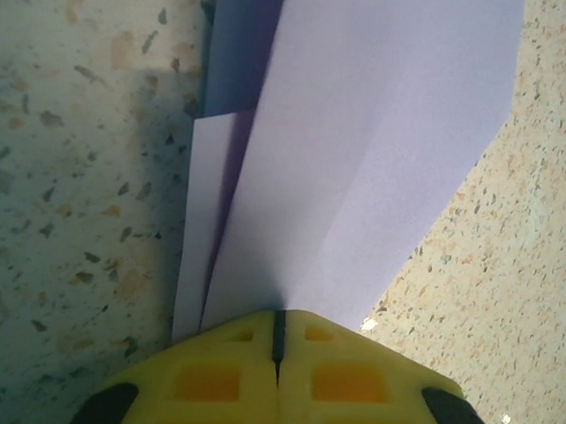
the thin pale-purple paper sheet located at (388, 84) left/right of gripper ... Right.
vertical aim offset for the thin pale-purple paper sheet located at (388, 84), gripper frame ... Up 47 millimetres.
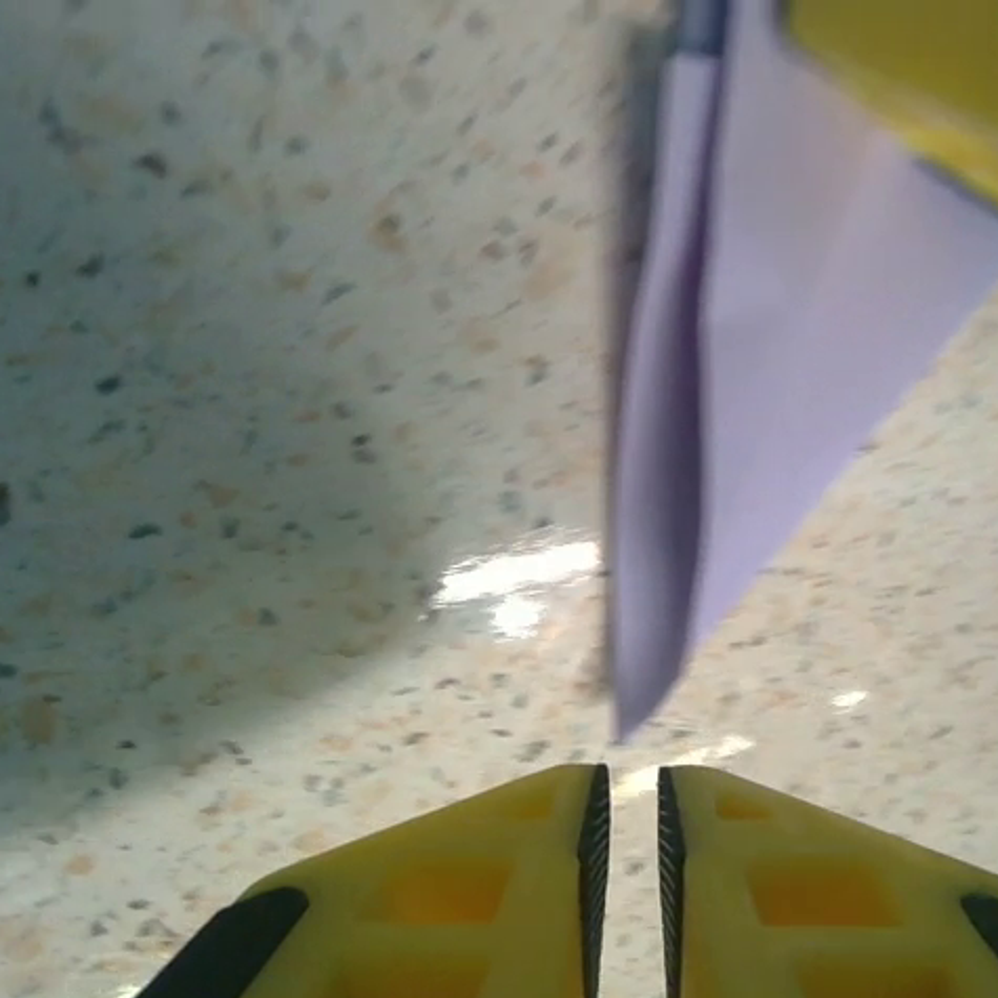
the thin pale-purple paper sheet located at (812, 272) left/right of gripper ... Right.
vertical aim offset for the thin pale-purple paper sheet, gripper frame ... Up 47 millimetres.
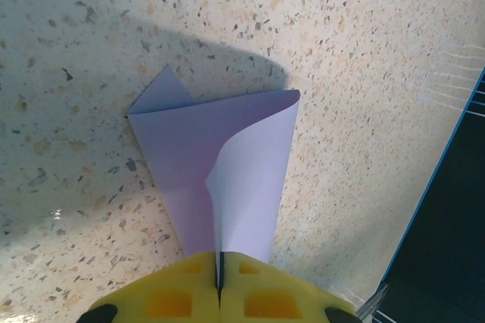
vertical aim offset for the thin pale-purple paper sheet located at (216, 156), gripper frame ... Up 18 millimetres.
